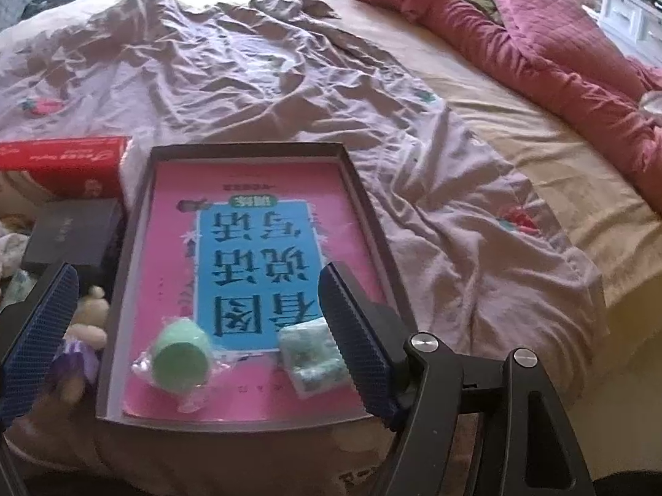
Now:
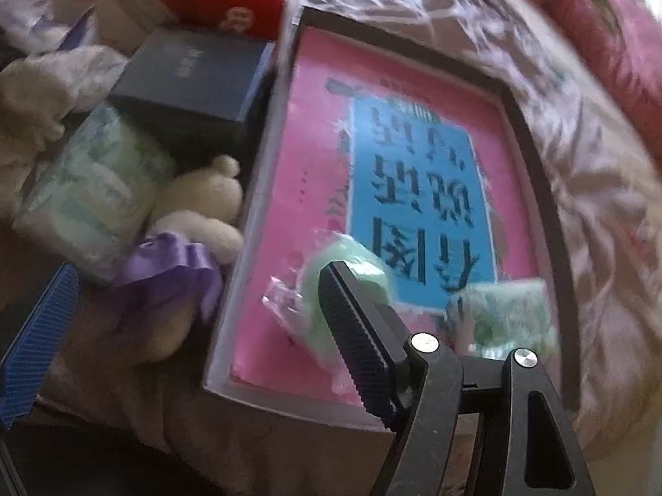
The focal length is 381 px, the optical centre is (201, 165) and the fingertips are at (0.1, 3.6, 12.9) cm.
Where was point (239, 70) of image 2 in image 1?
[97, 227]
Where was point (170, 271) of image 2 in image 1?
[61, 357]
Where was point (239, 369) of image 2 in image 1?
[127, 407]
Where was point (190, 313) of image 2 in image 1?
[80, 379]
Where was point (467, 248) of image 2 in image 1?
[300, 298]
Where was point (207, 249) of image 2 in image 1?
[84, 343]
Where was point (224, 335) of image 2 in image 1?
[112, 389]
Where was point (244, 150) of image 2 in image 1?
[105, 280]
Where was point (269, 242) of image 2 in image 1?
[138, 330]
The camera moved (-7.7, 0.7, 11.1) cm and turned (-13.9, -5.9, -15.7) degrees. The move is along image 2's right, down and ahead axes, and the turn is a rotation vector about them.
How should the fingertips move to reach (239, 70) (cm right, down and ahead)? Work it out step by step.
In image 1: (97, 227)
Lens distortion: too large to triangulate
Depth ≈ 19.5 cm
Right of the camera = (x - centre x) · depth / focal length = (239 - 201) · 19.5 / 381 = 1.9 cm
Down from the camera = (y - centre y) · depth / focal length = (70 - 165) · 19.5 / 381 = -4.9 cm
Offset = (right, down, depth) - fingertips = (1.9, -4.9, 19.5) - (0.1, 3.6, 12.9) = (1.8, -8.5, 6.6) cm
Between the fingers? no
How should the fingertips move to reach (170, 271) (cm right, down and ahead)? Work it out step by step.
In image 1: (61, 357)
Lens distortion: too large to triangulate
Depth ≈ 12.2 cm
Right of the camera = (x - centre x) · depth / focal length = (170 - 201) · 12.2 / 381 = -1.0 cm
Down from the camera = (y - centre y) · depth / focal length = (271 - 165) · 12.2 / 381 = 3.4 cm
Offset = (right, down, depth) - fingertips = (-1.0, 3.4, 12.2) - (0.1, 3.6, 12.9) = (-1.1, -0.2, -0.7) cm
Between the fingers? yes
